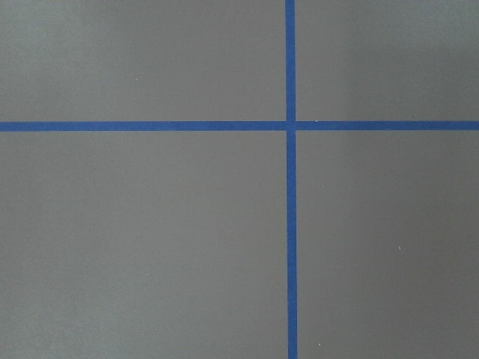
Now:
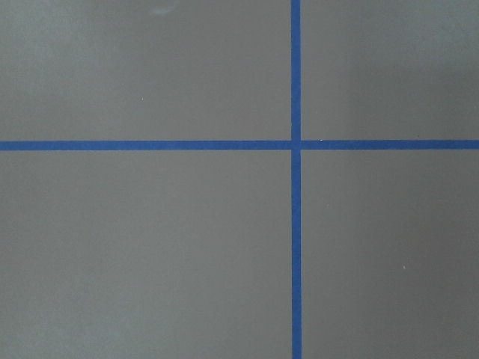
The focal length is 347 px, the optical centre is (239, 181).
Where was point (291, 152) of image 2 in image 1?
[286, 133]
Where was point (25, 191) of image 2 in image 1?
[18, 173]
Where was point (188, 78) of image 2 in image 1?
[182, 59]
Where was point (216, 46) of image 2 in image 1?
[211, 27]
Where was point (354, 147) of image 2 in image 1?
[349, 128]
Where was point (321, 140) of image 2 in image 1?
[316, 121]
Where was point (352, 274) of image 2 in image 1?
[348, 255]
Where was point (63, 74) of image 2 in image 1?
[57, 55]
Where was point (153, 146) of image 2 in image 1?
[147, 127]
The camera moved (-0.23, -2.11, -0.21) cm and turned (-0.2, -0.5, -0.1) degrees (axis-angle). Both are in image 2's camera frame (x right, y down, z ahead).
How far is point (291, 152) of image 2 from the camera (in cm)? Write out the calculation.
In image 1: (286, 133)
Lens distortion: small
With the camera's turn undone = (286, 133) rotated by (0.2, 0.5, 0.1) degrees = (289, 132)
Disparity in y = 132 - 152 = -20 px
Pixels from centre = 132 - 181 = -49 px
Depth = (focal length * move down - pixels from centre * move ahead) / disparity = (347 * (-2.11) - (-49) * (-0.21)) / (-20) = (-732.17 - 10.29) / (-20) = -742.46 / (-20) = 37.1 cm
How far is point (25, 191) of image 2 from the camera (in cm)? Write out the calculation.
In image 1: (18, 173)
Lens distortion: small
With the camera's turn undone = (18, 173) rotated by (0.2, 0.5, 0.1) degrees = (22, 171)
Disparity in y = 171 - 191 = -20 px
Pixels from centre = 171 - 181 = -10 px
Depth = (focal length * move down - pixels from centre * move ahead) / disparity = (347 * (-2.11) - (-10) * (-0.21)) / (-20) = (-732.17 - 2.1) / (-20) = -734.27 / (-20) = 36.7 cm
